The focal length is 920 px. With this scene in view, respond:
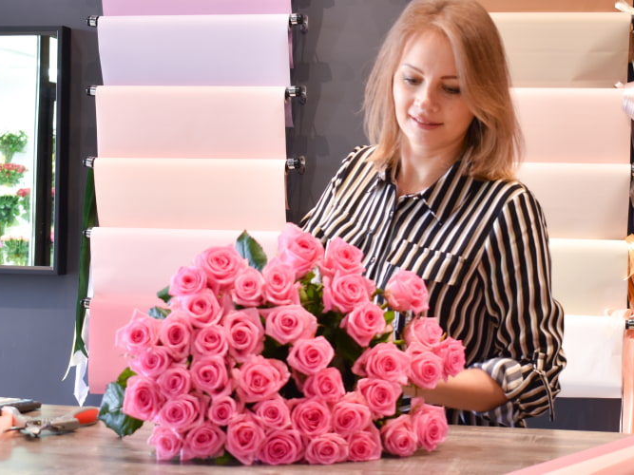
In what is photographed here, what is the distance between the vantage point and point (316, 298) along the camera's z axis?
1086mm

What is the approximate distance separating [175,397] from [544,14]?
1991mm

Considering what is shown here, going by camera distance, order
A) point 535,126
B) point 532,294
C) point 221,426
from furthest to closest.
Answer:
point 535,126, point 532,294, point 221,426

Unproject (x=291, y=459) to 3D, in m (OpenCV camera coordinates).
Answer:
(-0.03, 0.25, 1.01)

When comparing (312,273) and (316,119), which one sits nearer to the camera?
(312,273)

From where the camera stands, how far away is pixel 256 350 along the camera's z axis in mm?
1006

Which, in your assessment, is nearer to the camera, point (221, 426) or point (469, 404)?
point (221, 426)

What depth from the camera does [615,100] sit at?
102 inches

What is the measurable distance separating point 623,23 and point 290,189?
3.56 feet

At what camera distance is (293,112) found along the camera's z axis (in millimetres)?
2860

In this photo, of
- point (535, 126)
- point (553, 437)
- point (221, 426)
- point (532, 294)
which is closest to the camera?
point (221, 426)

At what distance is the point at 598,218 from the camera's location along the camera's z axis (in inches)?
102

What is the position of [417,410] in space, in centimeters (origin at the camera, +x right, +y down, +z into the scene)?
(12, 21, 110)

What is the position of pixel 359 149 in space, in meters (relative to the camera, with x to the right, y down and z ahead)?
(0.09, -0.19, 1.94)

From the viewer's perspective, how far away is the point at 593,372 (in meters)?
2.54

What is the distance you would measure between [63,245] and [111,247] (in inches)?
10.3

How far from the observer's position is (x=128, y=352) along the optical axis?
40.4 inches

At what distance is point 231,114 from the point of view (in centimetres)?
276

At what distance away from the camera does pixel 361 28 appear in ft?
9.28

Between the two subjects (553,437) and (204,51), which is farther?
(204,51)

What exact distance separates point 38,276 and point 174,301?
2100 millimetres

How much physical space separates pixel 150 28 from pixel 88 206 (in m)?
0.58

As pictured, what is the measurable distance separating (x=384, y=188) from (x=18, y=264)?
1639 mm
